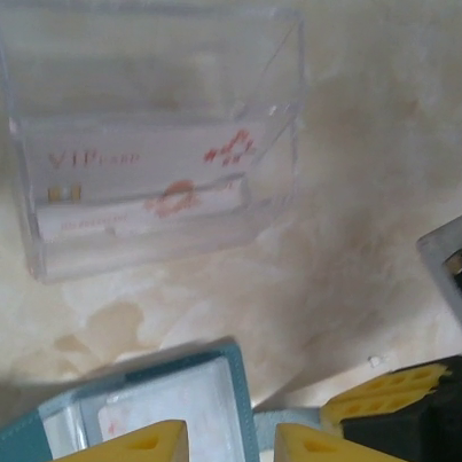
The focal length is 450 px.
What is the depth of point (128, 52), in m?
0.197
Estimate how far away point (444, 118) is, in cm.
28.1
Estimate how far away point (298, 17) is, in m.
0.232
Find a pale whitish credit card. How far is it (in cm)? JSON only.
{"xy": [117, 163], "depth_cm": 15.8}
